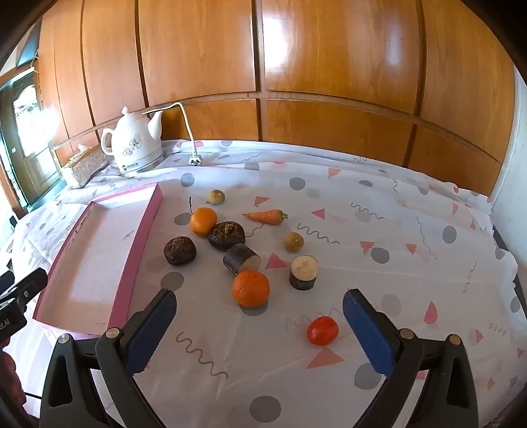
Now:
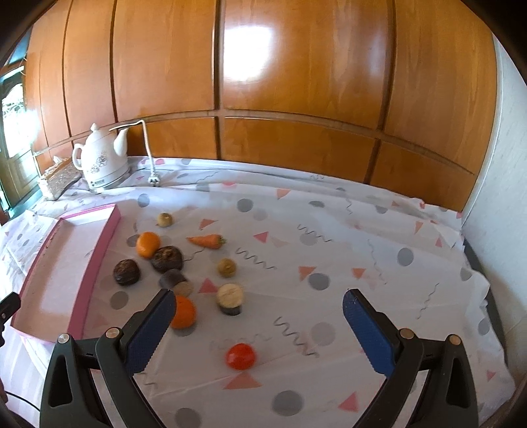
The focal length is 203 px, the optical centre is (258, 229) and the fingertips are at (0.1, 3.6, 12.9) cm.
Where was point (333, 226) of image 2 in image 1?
[384, 204]
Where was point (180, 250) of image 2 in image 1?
[240, 225]
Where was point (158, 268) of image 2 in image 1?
[219, 244]
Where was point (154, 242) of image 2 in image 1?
[212, 217]
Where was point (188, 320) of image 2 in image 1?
[265, 295]
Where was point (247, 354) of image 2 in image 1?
[330, 327]
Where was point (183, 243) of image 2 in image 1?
[240, 220]
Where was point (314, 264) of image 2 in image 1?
[373, 239]
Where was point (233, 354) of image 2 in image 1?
[314, 329]
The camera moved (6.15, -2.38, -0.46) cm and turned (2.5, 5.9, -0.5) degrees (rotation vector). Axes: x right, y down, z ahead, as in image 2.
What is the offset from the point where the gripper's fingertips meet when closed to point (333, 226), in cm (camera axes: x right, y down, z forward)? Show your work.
In image 1: (384, 204)
Lens distortion: too large to triangulate
Depth: about 34.1 cm
Right of the camera: about 13.2 cm
Down from the camera: about -0.6 cm
From the fingertips = (right, down, depth) - fingertips = (13.2, -0.6, 34.1) - (0.1, 3.6, 12.9) = (13.1, -4.2, 21.2) cm
If I closed now, would that point be between the fingertips? no
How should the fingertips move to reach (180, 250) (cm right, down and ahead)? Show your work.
In image 1: (240, 225)
Lens distortion: too large to triangulate
Depth: about 27.8 cm
Right of the camera: about -11.4 cm
Down from the camera: about 3.0 cm
From the fingertips = (right, down, depth) - fingertips = (-11.4, 3.0, 27.8) - (0.1, 3.6, 12.9) = (-11.5, -0.6, 14.9) cm
If I closed now, would that point be between the fingertips? no
